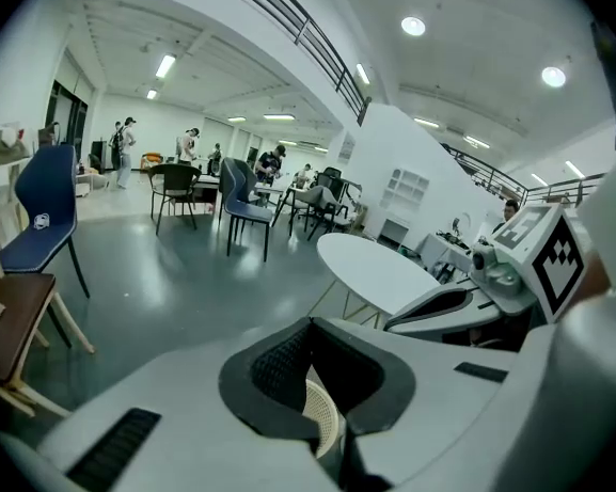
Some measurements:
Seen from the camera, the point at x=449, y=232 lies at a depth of 328 centimetres.
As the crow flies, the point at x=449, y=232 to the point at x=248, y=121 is 683 centimetres.
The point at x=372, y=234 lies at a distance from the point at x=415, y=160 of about 230 centimetres.
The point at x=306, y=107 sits 342 centimetres from the camera.
